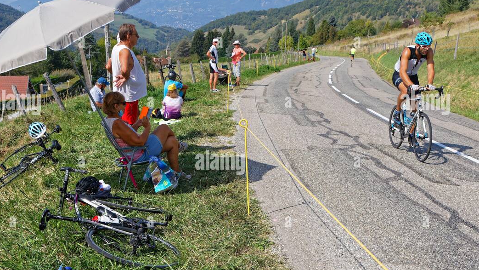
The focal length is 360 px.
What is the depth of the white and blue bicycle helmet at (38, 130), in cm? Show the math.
Edges: (28, 130), (46, 130)
Actual size ≈ 29.5 cm
Size in pixels = 46 - 28 = 18 px
Depth = focal length · actual size / size in pixels = 360 · 29.5 / 18 = 590.0 cm
